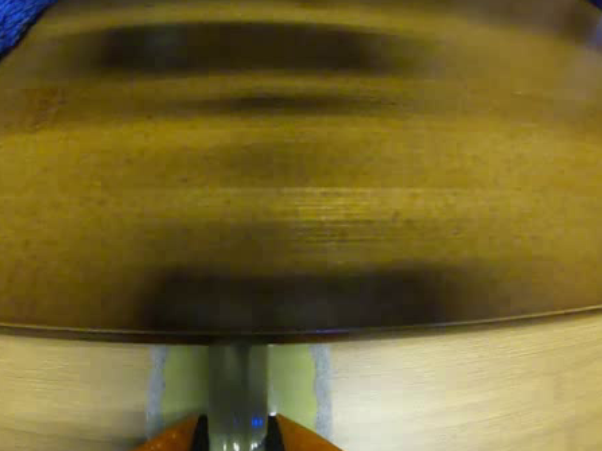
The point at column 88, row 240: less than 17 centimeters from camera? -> yes
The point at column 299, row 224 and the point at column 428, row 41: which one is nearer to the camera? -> the point at column 299, row 224
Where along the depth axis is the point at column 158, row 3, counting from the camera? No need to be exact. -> 13 centimeters
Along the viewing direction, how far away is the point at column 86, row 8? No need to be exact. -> 12 centimeters
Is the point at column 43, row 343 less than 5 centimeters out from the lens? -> no
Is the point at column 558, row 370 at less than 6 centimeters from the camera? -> no
